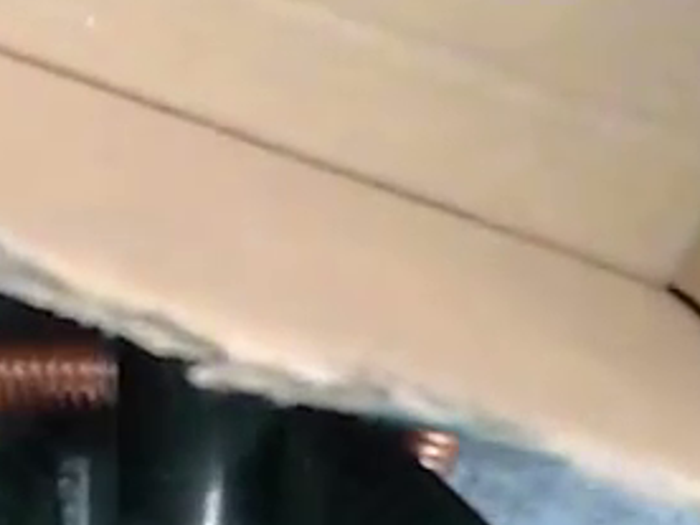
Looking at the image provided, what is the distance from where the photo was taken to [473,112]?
0.118 meters

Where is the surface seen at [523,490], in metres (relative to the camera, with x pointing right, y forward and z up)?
(0.019, 0.132, -0.025)

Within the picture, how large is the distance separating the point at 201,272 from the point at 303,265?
12 mm

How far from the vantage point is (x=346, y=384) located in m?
0.068

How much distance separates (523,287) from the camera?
10.1 cm

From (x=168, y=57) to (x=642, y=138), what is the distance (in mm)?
48

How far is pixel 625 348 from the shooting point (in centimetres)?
9.5

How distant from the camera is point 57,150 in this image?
0.088m

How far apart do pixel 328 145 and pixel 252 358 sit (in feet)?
0.171

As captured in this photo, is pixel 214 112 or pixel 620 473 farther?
pixel 214 112

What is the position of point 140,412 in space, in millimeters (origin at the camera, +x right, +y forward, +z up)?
(-20, 108, -14)

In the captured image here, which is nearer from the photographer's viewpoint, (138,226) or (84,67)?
(138,226)

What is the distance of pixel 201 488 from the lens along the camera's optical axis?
11.0 cm

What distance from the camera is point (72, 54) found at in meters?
0.111

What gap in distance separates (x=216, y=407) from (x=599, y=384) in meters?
0.039

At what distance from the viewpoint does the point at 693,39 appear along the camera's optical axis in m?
0.115

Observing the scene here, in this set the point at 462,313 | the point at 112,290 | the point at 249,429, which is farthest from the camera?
the point at 249,429

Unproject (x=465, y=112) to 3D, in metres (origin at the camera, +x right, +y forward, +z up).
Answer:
(0.012, 0.118, 0.015)

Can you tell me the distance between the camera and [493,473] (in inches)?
5.17

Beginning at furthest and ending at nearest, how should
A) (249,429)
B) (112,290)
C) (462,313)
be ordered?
(249,429), (462,313), (112,290)

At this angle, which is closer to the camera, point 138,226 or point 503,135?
point 138,226

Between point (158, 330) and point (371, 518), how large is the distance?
0.143 feet
